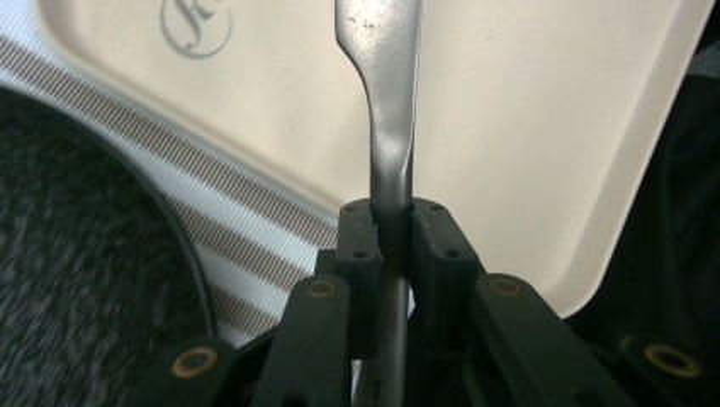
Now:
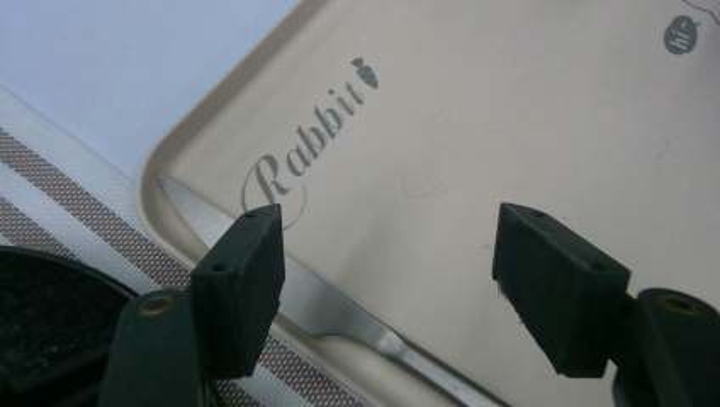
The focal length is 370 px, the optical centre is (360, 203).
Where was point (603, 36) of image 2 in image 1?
out of view
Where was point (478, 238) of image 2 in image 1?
hidden
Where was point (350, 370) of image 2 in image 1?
[295, 179]
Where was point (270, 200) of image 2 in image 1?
[198, 24]
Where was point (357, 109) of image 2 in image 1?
out of view
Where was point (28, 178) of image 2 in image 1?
out of view
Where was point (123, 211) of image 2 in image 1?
[29, 39]
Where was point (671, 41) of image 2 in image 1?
out of view
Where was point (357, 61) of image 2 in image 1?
out of view
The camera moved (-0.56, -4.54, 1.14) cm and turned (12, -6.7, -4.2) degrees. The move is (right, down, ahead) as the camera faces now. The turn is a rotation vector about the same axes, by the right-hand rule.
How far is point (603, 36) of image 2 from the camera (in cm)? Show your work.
Same point in image 1: out of view, so can't triangulate
Depth: about 21.4 cm
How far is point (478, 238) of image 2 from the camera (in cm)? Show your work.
Same point in image 1: hidden, so can't triangulate
Depth: about 17.1 cm
